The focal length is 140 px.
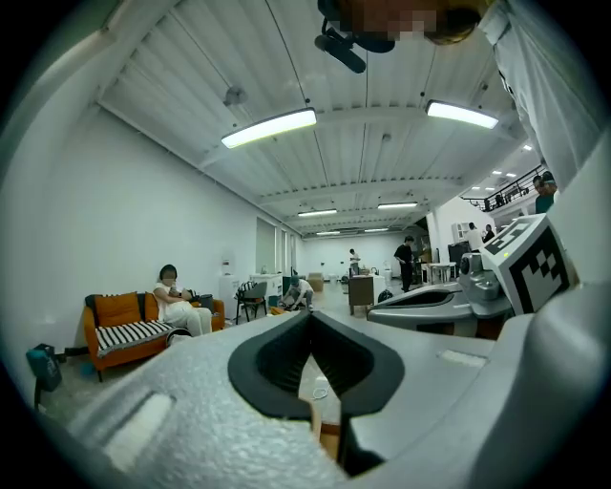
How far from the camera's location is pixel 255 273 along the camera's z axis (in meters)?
3.75

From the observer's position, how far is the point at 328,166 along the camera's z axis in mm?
2625

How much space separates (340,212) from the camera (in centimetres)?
484.8

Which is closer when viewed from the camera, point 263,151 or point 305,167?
point 263,151

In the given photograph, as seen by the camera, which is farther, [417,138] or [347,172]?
[347,172]

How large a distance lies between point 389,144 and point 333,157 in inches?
39.01

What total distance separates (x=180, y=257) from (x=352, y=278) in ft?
10.00

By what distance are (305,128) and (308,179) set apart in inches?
56.89

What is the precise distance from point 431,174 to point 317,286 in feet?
15.70

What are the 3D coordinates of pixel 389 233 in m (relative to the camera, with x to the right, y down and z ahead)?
(3.180, -0.278, 5.122)

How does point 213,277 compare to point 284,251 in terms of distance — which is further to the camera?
point 284,251

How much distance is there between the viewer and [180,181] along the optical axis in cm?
179.0

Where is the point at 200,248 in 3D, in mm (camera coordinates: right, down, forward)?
(-1868, 141, 2176)

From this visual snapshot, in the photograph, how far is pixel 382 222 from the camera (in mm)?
4955

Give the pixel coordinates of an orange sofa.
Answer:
(125,329)

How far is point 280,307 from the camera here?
3.28 m

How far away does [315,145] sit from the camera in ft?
6.80

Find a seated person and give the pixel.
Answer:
(176, 304)

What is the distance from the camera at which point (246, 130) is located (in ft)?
4.29
